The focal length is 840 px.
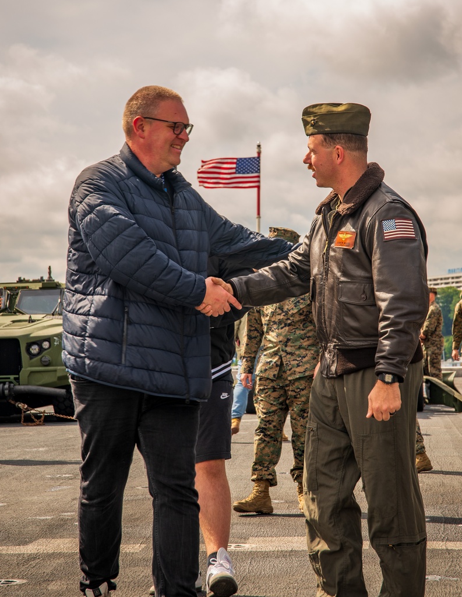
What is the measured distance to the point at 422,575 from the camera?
316cm

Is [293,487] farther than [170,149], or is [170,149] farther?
[293,487]

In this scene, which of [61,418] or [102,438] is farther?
[61,418]

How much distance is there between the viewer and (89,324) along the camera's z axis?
3.30 metres

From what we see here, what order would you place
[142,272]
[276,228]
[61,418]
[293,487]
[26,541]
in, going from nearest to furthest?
1. [142,272]
2. [26,541]
3. [276,228]
4. [293,487]
5. [61,418]

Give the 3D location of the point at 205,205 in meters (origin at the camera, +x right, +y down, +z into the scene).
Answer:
(-0.12, -0.43, 3.87)

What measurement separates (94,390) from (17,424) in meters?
11.5

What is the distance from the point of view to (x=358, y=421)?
3.22m

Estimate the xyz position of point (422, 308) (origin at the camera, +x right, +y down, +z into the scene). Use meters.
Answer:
(0.73, 0.04, 3.18)

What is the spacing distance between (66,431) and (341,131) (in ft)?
32.2

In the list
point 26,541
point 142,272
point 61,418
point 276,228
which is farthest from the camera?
point 61,418

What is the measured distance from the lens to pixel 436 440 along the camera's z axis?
399 inches

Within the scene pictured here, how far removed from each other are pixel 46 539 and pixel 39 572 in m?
0.81

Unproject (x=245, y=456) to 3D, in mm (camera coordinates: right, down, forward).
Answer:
(157, 1702, 9063)

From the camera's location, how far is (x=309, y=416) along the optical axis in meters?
3.54

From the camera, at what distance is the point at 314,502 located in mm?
3355

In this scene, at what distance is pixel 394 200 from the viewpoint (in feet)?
10.8

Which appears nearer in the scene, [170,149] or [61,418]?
[170,149]

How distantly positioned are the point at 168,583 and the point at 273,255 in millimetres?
1738

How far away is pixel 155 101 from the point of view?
3.55 metres

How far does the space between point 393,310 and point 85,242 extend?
124cm

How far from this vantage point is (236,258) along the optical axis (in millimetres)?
4148

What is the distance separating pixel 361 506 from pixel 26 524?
2.37m
